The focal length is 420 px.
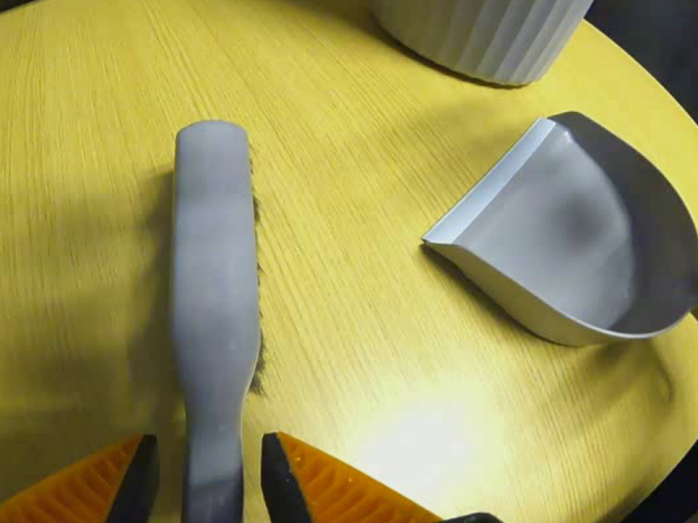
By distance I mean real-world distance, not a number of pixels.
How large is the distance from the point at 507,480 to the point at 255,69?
321 mm

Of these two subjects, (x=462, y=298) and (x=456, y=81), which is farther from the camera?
(x=456, y=81)

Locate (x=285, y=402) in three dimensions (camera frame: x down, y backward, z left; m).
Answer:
(0.072, -0.176, 0.025)

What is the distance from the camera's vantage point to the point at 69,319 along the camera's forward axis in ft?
0.534

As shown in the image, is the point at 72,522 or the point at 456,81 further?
the point at 456,81

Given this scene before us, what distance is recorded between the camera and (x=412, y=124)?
0.261 meters

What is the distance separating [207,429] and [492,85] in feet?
1.136

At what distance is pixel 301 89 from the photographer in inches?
9.88

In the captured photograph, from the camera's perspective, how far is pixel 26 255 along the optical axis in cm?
16.8

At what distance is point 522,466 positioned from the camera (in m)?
0.188

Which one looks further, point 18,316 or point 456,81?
point 456,81

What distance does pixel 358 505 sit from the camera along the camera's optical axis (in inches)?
3.68

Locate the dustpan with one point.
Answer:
(578, 240)

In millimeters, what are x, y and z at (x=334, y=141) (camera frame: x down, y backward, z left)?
(-80, -239, 6)

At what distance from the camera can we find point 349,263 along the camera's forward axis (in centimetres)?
21.0

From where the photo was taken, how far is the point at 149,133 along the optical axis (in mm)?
213

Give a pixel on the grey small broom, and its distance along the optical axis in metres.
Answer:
[212, 272], 0.135 metres

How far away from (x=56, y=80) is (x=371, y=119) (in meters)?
0.226

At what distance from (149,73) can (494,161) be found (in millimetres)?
247
